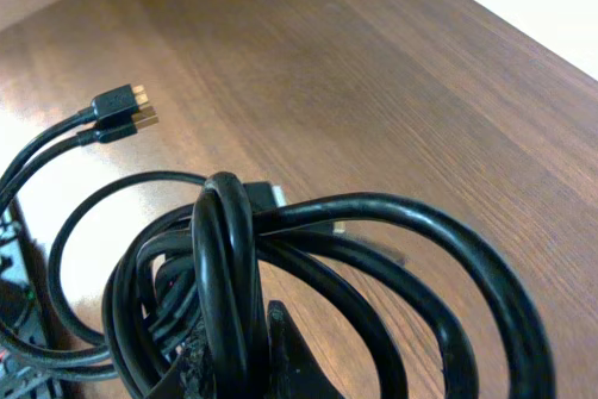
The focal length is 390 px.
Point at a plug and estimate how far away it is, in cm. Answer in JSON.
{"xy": [124, 114], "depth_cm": 19.0}
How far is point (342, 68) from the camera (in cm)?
56.6
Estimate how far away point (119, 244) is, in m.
0.50
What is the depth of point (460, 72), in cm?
53.0
